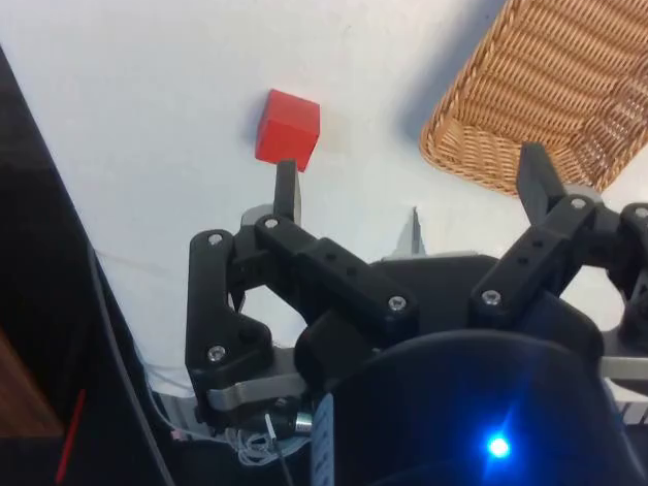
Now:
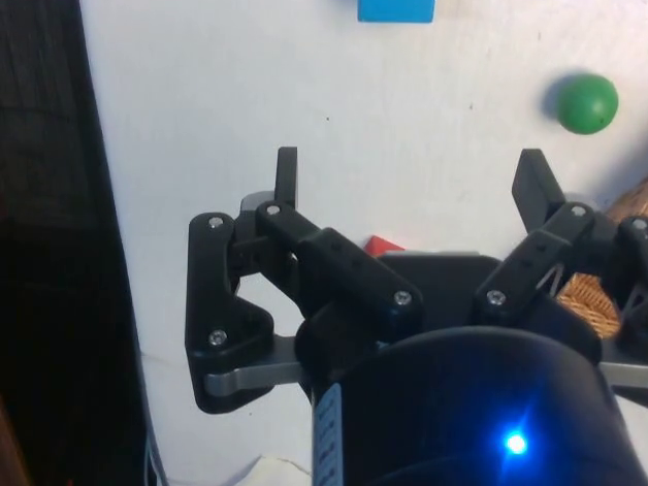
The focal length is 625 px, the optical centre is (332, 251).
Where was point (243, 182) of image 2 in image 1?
[130, 48]
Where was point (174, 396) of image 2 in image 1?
[135, 283]
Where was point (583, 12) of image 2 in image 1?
out of view
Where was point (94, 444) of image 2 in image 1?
[102, 357]
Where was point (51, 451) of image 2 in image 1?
[62, 367]
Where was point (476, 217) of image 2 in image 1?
[364, 53]
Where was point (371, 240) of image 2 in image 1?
[270, 94]
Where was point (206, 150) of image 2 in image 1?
[86, 18]
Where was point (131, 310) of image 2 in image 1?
[68, 199]
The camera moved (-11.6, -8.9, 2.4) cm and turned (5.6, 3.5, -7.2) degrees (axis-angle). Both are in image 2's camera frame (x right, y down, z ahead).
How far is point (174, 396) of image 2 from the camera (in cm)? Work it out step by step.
Match in image 1: (135, 283)
Lens distortion: small
Corrected for the turn = (135, 283) rotated by (-5.6, -3.5, 7.2) degrees = (84, 318)
Disparity in x = 84 - 174 = -90 px
Pixels from centre = 84 - 332 = -248 px
Depth = (focal length * move right - pixels from centre * move ahead) / disparity = (625 * (-11.6) - (-248) * 2.4) / (-90) = (-7250 - (-595.2)) / (-90) = -6654.8 / (-90) = 73.9 cm
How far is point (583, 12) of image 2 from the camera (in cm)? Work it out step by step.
Match in image 1: out of view, so can't triangulate
Depth by eye ≈ 44.9 cm
